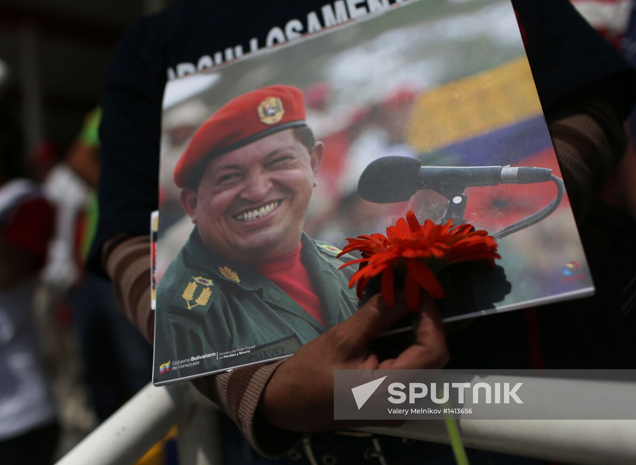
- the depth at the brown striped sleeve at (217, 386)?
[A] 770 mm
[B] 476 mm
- A
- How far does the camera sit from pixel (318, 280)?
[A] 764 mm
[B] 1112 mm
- A
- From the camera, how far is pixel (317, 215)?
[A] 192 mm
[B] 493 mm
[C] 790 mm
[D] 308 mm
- C
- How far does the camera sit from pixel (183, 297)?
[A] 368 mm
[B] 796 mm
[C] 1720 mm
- B
